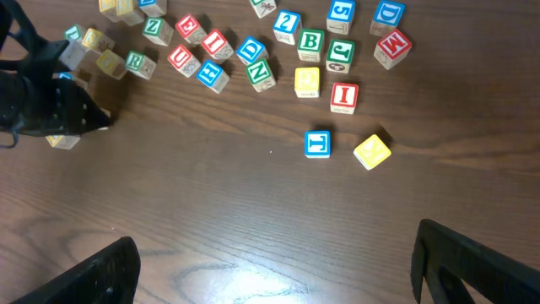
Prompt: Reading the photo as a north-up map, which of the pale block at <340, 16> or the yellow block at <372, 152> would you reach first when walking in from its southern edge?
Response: the yellow block

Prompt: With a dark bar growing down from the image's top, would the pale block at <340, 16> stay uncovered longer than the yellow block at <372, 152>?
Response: no

